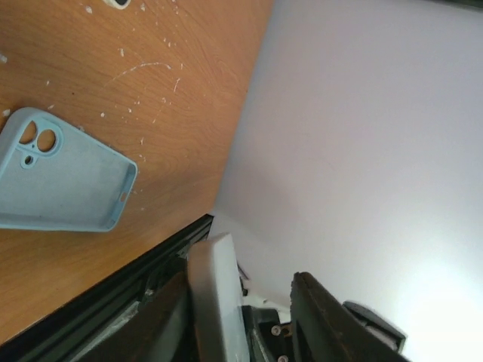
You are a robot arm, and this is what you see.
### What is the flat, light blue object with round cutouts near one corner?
A phone case

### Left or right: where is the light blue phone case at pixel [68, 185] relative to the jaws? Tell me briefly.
For the light blue phone case at pixel [68, 185], it's left.

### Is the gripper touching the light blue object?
No, the gripper is not touching the light blue object.

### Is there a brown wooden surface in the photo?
Yes, there is a brown wooden surface.

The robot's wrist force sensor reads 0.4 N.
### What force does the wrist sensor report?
The wrist sensor reports a force of 0.4 N.

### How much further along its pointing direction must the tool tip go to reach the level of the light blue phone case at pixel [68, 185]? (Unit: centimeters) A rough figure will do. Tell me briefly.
Something like 14 cm.

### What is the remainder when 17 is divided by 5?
The remainder is 2.

